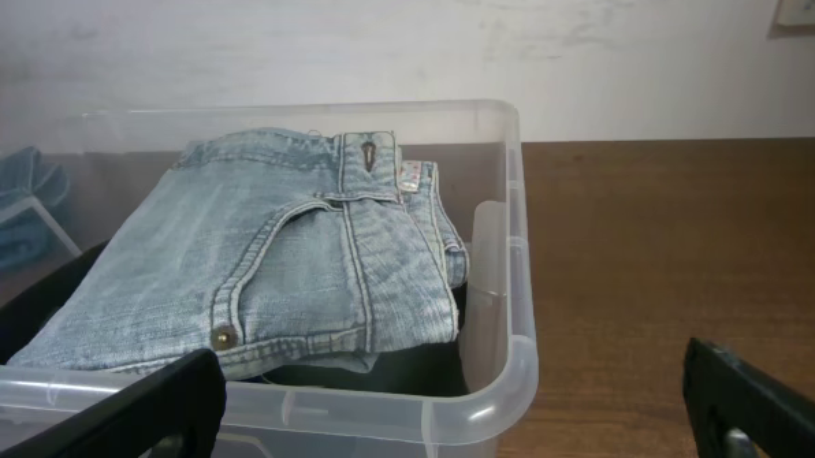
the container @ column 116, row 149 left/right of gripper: Left
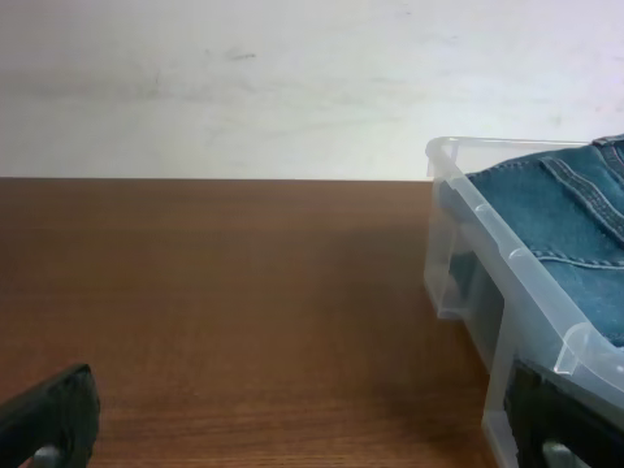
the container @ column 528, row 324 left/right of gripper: Right
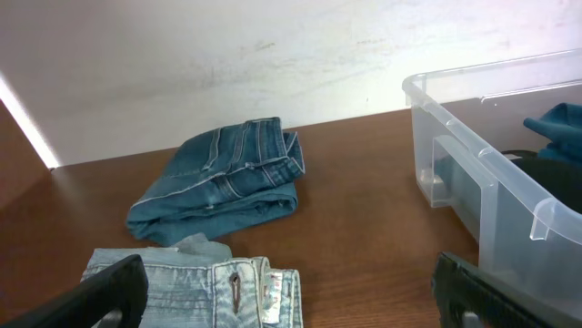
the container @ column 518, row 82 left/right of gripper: Right
